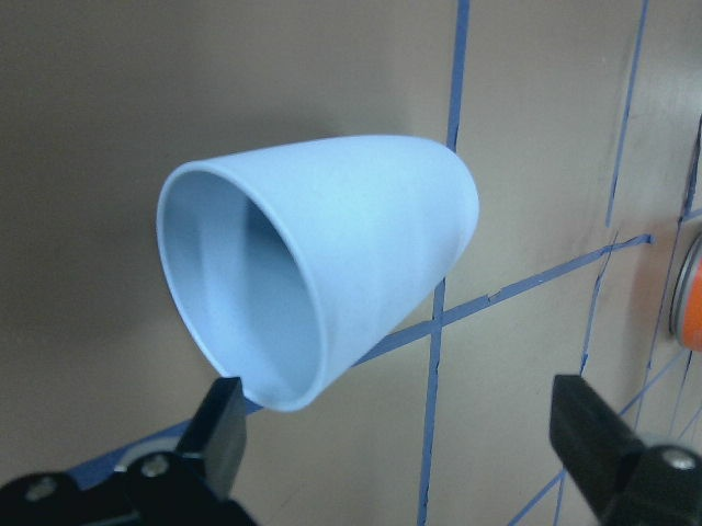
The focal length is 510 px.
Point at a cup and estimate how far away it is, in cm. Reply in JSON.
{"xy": [301, 249], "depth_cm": 13.1}
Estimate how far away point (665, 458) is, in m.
0.099
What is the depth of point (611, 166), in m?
0.436
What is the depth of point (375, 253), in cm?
15.3
